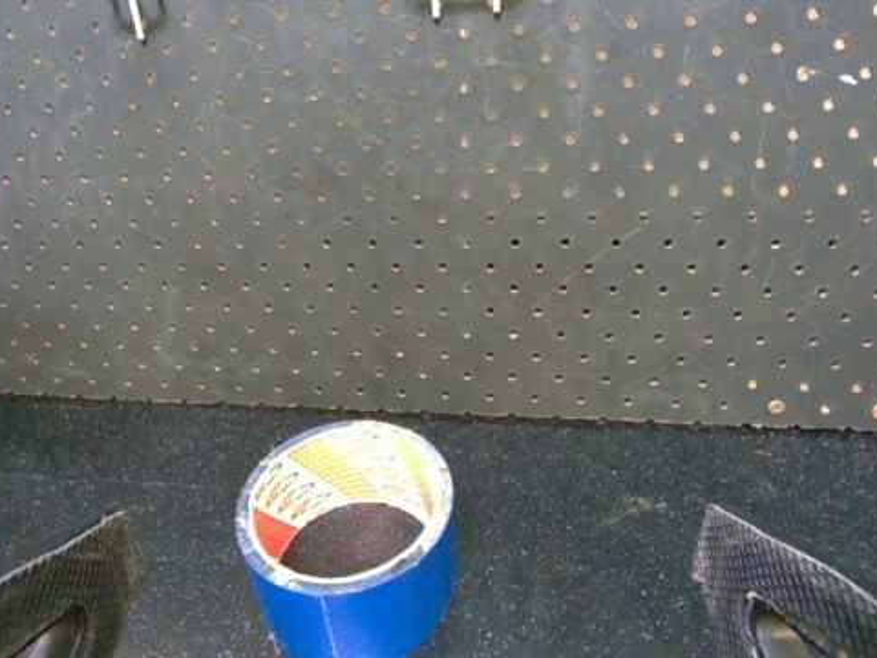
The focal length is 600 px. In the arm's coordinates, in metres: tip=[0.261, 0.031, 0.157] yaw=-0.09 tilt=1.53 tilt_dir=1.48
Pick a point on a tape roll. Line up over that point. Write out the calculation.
Tape roll: pixel (348, 547)
Spot straight below the gripper: below the picture
Offset right in the picture ≈ -0.044 m
Offset up in the picture ≈ 0.117 m
Picture right, in the arm's axes = (cos(yaw), sin(yaw)) = (cos(-0.09), sin(-0.09)) = (0.996, -0.090)
Picture up, in the arm's axes = (-sin(yaw), cos(yaw)) = (0.090, 0.996)
Move = offset right × picture right + offset up × picture up = -0.044 × (0.996, -0.090) + 0.117 × (0.090, 0.996) = (-0.033, 0.120) m
Goal = tip + move = (0.261, 0.031) + (-0.033, 0.120) = (0.228, 0.151) m
Length of the move = √((-0.033)² + 0.120²) = 0.124 m
Already lined up (within 0.02 m)? 0.124 ≥ 0.02, so no
